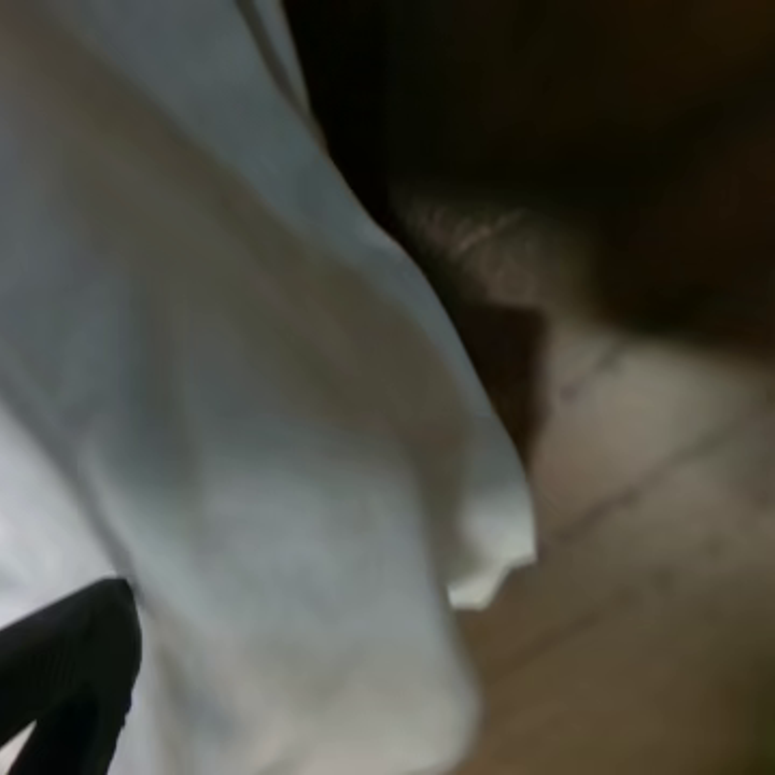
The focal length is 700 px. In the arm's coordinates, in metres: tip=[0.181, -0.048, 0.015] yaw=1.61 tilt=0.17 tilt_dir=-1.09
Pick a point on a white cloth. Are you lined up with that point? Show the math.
White cloth: at (138, 379)
Going straight down, the gripper lands at: (509, 513)
Error right in the picture: about -0.062 m
Error up in the picture: about 0.021 m
Picture right, in the arm's axes = (cos(yaw), sin(yaw)) = (cos(1.61), sin(1.61)) = (-0.039, 0.999)
Picture up, in the arm's axes = (-sin(yaw), cos(yaw)) = (-0.999, -0.039)
Move = error right * picture right + error up * picture up = -0.062 * (-0.039, 0.999) + 0.021 * (-0.999, -0.039) = (-0.019, -0.063) m
New position = tip + move = (0.181, -0.048) + (-0.019, -0.063) = (0.162, -0.111) m
Distance to move = sqrt((-0.019)^2 + (-0.063)^2) = 0.066 m
Lined up (within 0.02 m)? 0.066 >= 0.02, so no
